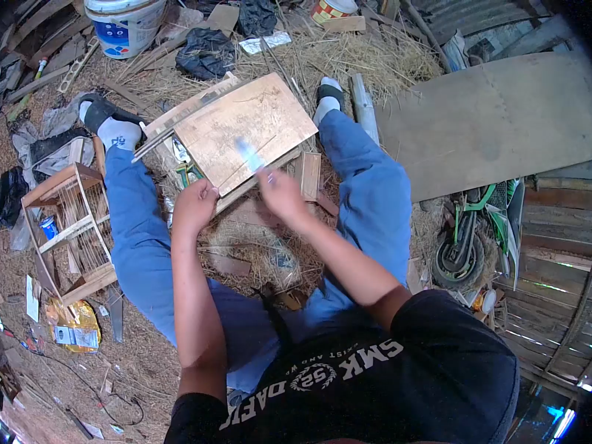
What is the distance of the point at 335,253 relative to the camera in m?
0.412

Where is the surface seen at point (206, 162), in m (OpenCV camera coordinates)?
(-0.182, -0.124, 0.432)

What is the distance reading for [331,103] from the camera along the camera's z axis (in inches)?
29.49

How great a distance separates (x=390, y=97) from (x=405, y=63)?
36.3 cm

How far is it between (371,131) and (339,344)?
2.586 feet

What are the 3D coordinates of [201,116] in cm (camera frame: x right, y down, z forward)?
(-19.9, -22.7, 42.0)

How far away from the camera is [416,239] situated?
3.699 feet

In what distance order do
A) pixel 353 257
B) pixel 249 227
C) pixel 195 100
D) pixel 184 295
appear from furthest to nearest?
1. pixel 249 227
2. pixel 195 100
3. pixel 353 257
4. pixel 184 295

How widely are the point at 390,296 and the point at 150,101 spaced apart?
0.887 metres

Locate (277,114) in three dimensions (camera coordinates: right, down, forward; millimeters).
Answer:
(-41, -252, 490)

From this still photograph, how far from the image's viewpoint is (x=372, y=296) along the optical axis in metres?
0.392

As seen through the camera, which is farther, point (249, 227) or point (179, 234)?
point (249, 227)

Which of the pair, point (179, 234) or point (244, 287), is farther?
point (244, 287)

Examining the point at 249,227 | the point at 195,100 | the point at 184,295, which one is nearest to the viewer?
the point at 184,295

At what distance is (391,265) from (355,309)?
125 millimetres

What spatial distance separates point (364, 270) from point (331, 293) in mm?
127

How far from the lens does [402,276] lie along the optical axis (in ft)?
1.585

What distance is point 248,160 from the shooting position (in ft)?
1.540

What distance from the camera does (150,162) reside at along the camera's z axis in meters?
0.617

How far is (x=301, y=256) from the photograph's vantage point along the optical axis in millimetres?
822

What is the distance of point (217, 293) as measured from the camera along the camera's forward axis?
17.84 inches

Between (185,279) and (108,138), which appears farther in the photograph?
(108,138)

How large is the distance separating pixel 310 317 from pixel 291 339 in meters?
0.068
